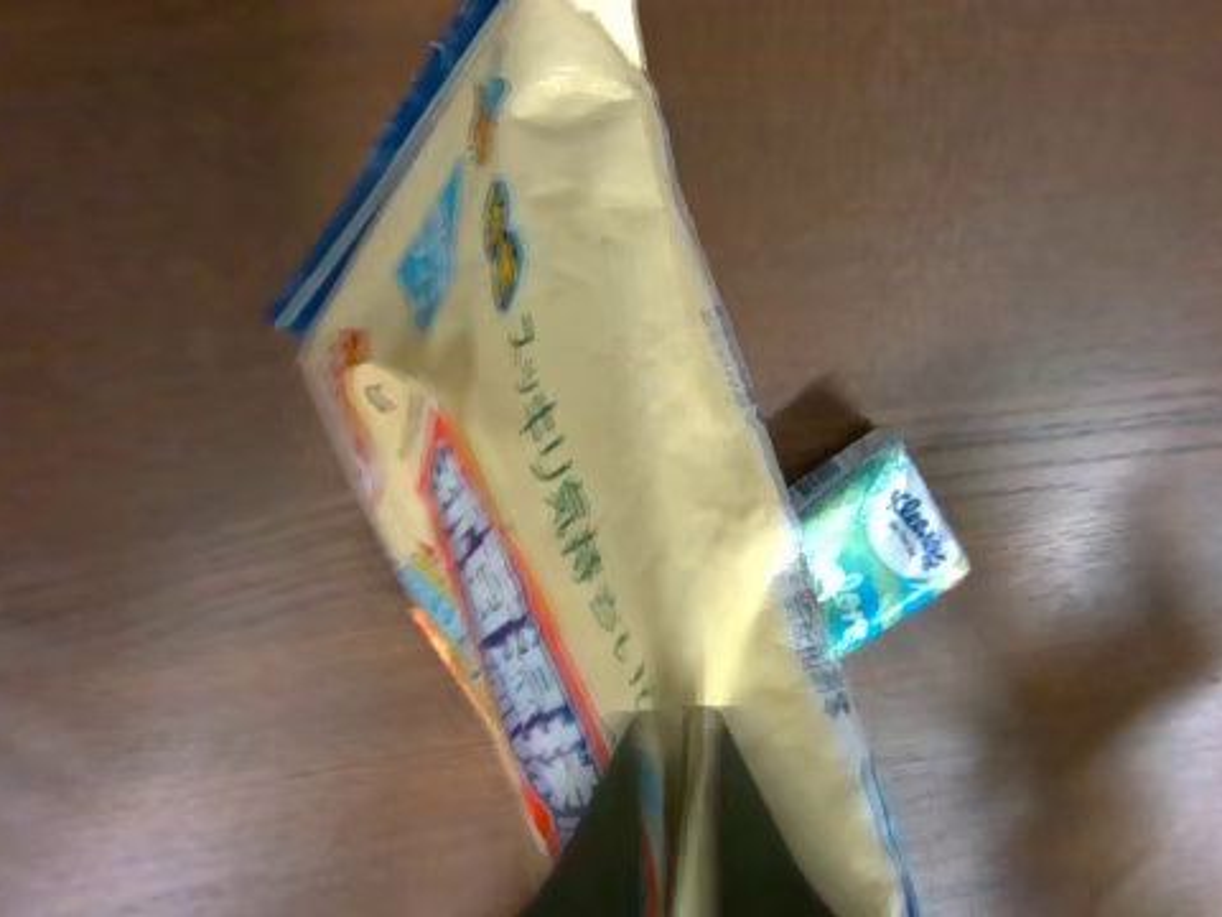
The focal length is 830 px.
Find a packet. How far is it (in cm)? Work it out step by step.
Location: (882, 551)
Endpoints: (820, 467), (904, 615)
Apparent size = sqrt((904 - 820)**2 + (615 - 467)**2) = 170 px
Actual size ~ 5.5 cm
Depth = focal length * actual size / apparent size = 830 * 5.5 / 170 = 26.9 cm
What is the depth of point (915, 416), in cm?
27.9
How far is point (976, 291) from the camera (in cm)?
26.8
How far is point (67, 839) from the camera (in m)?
0.290
